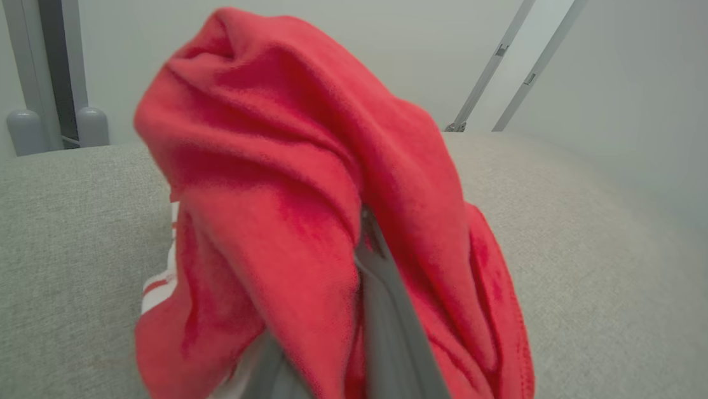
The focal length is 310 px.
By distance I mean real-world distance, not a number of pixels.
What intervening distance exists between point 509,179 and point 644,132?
20.31 inches

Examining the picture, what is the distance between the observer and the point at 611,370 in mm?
224

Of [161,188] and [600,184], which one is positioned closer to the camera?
[161,188]

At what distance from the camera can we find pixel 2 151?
0.41 meters

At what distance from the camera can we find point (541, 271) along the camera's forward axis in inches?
11.64

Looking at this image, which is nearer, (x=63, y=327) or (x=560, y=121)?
(x=63, y=327)

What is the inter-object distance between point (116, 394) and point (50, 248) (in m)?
0.10

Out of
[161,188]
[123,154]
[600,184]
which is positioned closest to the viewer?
[161,188]

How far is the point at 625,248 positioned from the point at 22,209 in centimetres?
61.8

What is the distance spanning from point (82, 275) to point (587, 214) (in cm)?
56.8

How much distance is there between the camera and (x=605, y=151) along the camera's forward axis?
0.75 meters

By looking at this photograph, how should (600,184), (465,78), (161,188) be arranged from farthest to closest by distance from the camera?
(465,78), (600,184), (161,188)

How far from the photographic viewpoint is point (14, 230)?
0.18 metres

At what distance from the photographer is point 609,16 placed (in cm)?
69.8

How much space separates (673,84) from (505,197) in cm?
60.3

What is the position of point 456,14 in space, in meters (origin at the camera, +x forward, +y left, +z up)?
(0.824, -0.275, 0.499)

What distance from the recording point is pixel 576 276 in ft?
1.01

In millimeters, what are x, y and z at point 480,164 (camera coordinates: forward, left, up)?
(468, -189, 53)

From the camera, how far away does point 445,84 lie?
1007mm

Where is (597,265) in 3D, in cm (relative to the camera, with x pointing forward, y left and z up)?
(34.4, -27.3, -7.3)

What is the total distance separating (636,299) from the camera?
1.028 ft

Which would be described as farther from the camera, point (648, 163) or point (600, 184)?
point (648, 163)

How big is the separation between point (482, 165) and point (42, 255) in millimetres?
484
